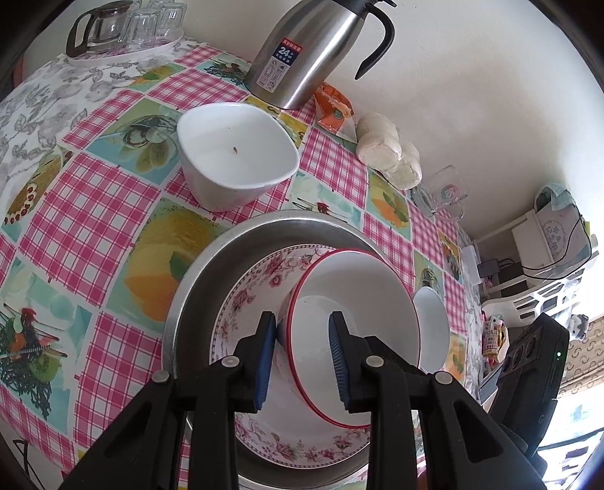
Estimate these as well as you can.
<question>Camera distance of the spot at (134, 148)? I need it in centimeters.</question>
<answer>18.2 centimeters.</answer>
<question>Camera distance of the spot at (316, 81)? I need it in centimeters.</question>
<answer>30.5 centimeters.</answer>
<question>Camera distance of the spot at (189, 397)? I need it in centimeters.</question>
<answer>6.2 centimeters.</answer>
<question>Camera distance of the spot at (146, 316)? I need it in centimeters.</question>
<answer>15.1 centimeters.</answer>
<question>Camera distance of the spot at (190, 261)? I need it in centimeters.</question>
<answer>18.7 centimeters.</answer>
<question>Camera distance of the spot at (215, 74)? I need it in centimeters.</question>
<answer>28.7 centimeters.</answer>
